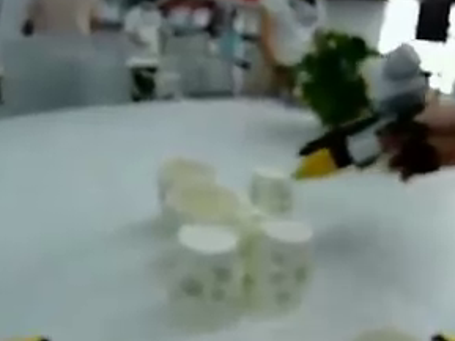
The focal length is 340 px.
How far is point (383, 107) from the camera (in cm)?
34.6
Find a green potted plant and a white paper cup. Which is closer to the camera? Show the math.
Green potted plant: at (329, 73), depth: about 73.4 cm
White paper cup: at (270, 183), depth: about 39.8 cm
Compare the depths: 39.8 < 73.4
Answer: white paper cup
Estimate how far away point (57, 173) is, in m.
0.536
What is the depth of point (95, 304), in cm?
29.0
